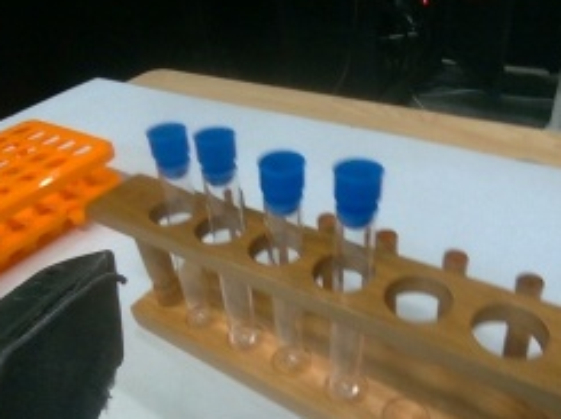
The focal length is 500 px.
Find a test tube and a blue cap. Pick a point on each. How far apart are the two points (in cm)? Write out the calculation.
Test tube: pixel (214, 138), depth ≈ 19.0 cm
Blue cap: pixel (278, 163), depth ≈ 17.0 cm
Gap in the image plane ≈ 2.9 cm
Depth gap = 19.0 - 17.0 = 2.0 cm
Total distance = sqrt(gap in the image plane^2 + depth gap^2) = sqrt(2.9^2 + 2.0^2) = 3.5 cm
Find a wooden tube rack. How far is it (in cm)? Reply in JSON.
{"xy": [461, 410], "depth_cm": 21.1}
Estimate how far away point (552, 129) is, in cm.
162.0
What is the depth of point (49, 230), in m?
0.36
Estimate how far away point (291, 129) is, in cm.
47.8
